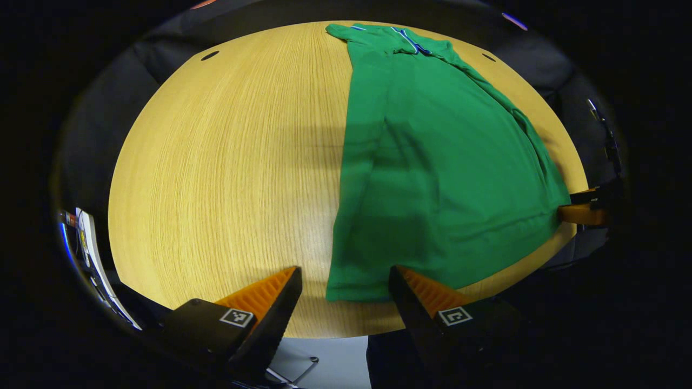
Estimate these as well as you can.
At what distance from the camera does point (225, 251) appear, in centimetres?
~13.4 cm.

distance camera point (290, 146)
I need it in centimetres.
~15.7 cm.

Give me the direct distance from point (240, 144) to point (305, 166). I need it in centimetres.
~8.3 cm.

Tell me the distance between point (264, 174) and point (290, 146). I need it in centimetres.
~4.0 cm.

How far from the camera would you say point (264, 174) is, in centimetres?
~15.1 cm.

